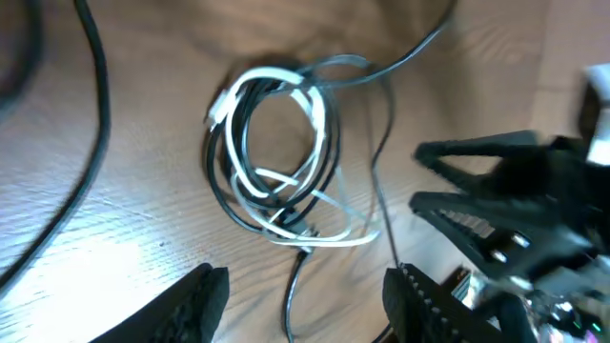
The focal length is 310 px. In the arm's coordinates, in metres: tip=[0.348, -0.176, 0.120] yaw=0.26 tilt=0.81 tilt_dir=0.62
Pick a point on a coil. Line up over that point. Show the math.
Coil: at (276, 163)
Where the gripper would land: (157, 197)
Gap right in the image ≈ 0.089 m
Gap up in the image ≈ 0.011 m
Image right, in the arm's axes = (cos(yaw), sin(yaw)) = (cos(0.26), sin(0.26)) = (0.966, 0.257)
Image up, in the arm's axes = (-sin(yaw), cos(yaw)) = (-0.257, 0.966)
Move = gap right × image right + gap up × image up = 0.089 × (0.966, 0.257) + 0.011 × (-0.257, 0.966) = (0.083, 0.033) m
New position = tip + move = (0.348, -0.176) + (0.083, 0.033) = (0.431, -0.143) m
Distance to move = √(0.083² + 0.033²) = 0.089 m
Lined up before moving (within 0.02 m)? 0.089 ≥ 0.02, so no
